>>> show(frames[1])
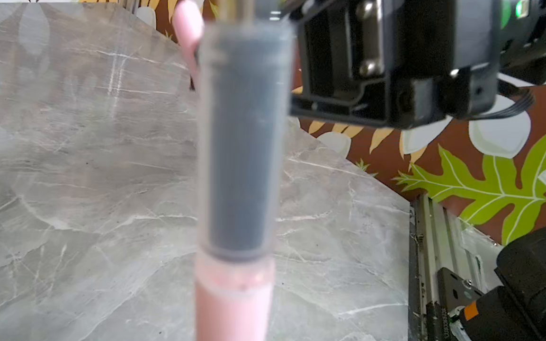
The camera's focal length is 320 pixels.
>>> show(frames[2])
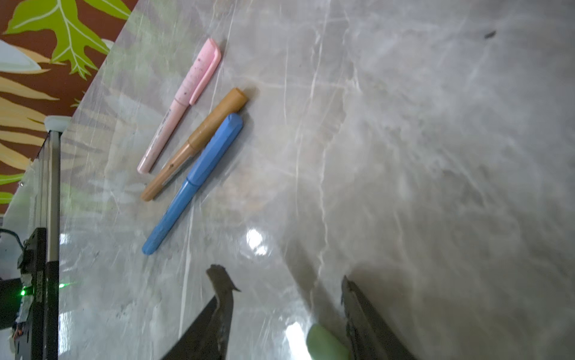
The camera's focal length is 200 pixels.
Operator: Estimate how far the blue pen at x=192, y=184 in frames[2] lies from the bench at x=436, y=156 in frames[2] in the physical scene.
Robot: Best guess: 154 mm.
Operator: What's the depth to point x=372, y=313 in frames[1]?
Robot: The camera is 360 mm from point x=372, y=313 in frames[1].
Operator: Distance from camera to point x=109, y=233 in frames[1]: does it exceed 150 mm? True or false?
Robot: True
